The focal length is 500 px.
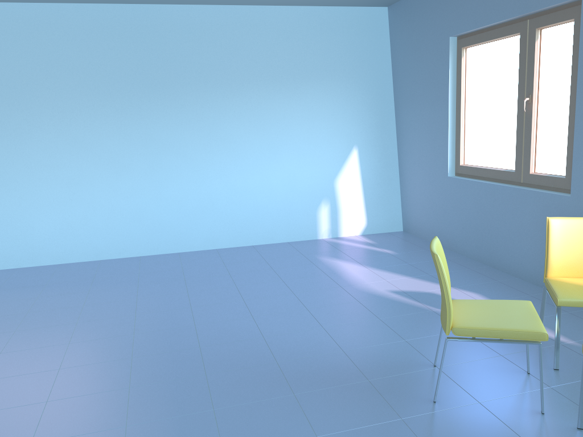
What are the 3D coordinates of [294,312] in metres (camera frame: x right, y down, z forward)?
(0.02, 0.65, 3.49)

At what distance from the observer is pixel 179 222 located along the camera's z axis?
524 centimetres

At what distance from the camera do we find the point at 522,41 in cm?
377

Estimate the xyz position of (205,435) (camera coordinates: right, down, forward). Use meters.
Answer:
(-0.36, 0.93, 2.15)

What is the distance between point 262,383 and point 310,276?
1.78m

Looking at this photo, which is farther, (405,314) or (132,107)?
(132,107)

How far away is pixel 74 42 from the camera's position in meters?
4.84

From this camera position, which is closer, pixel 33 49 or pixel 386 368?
pixel 386 368

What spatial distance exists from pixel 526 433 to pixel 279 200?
3.69 meters

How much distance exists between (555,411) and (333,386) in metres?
0.99

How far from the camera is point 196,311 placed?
3.59m

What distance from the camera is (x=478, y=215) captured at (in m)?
4.40

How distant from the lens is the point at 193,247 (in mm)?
5319

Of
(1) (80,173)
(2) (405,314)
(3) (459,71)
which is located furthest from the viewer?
(1) (80,173)

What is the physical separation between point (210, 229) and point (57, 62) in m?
2.17

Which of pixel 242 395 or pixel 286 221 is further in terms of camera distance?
pixel 286 221

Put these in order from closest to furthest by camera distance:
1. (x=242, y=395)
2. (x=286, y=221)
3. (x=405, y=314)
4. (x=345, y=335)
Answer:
(x=242, y=395) → (x=345, y=335) → (x=405, y=314) → (x=286, y=221)

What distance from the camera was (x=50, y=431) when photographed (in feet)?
7.33

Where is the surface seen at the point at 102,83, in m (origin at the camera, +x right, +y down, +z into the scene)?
(-1.84, -1.31, 4.91)

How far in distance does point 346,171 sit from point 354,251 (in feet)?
3.35

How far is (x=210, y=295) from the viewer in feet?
12.8

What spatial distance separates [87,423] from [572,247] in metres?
2.64

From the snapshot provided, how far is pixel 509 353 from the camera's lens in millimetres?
2753
